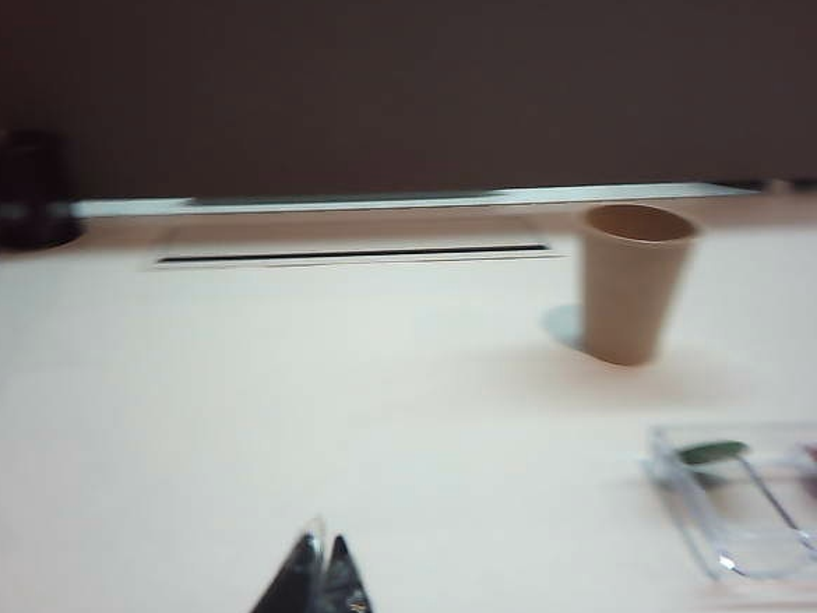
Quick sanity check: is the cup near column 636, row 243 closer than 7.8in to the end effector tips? No.
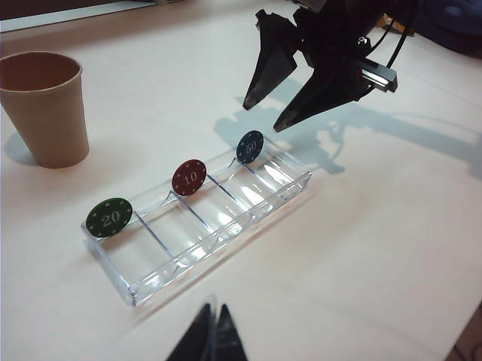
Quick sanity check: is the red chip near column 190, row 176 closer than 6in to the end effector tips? No.
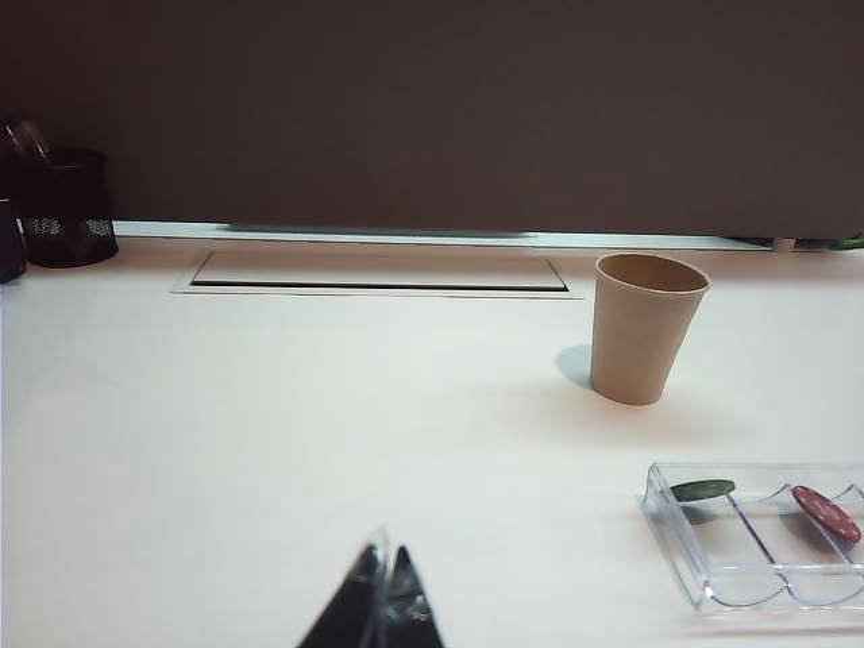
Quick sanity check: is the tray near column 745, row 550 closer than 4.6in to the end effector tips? No.
